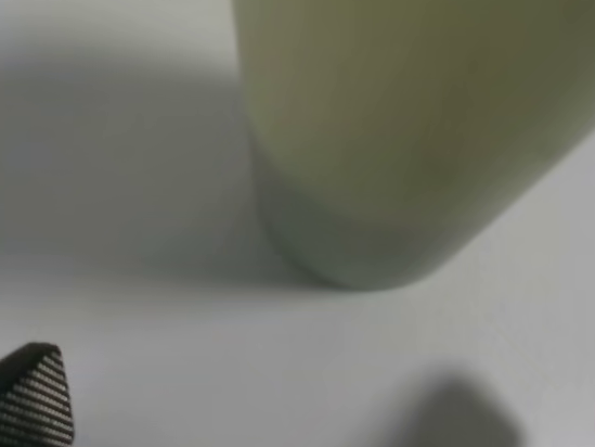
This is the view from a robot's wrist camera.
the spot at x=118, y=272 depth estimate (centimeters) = 15.0
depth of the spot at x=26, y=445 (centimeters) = 10.8
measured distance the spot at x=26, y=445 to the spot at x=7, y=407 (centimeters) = 0.9
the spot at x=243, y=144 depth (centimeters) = 17.0
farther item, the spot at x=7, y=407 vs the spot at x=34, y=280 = spot at x=34, y=280
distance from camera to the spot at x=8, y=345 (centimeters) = 13.9
